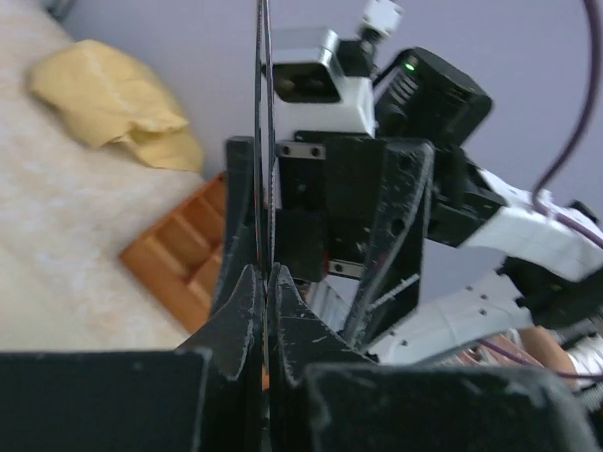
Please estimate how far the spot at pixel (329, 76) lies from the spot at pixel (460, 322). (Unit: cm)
40.1
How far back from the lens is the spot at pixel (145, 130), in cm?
66.1
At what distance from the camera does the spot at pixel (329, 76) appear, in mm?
234
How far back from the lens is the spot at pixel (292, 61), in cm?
23.1
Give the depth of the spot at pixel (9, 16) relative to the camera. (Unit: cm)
65.2
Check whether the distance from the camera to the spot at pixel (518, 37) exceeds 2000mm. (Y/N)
N.
